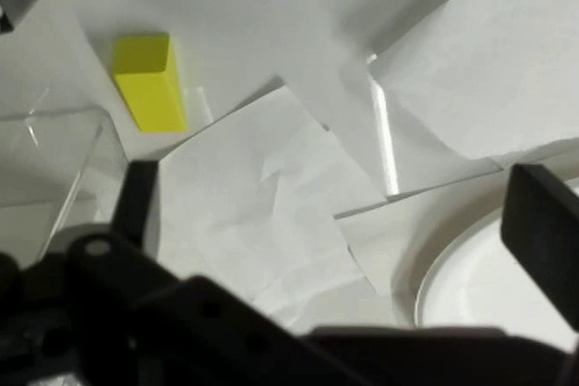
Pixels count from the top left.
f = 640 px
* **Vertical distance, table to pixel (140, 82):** 18 millimeters.
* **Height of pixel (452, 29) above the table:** 21 millimeters.
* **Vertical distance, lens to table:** 307 millimeters.
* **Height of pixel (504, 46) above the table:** 17 millimeters.
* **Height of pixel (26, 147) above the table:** 0 millimeters.
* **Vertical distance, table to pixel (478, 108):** 21 millimeters.
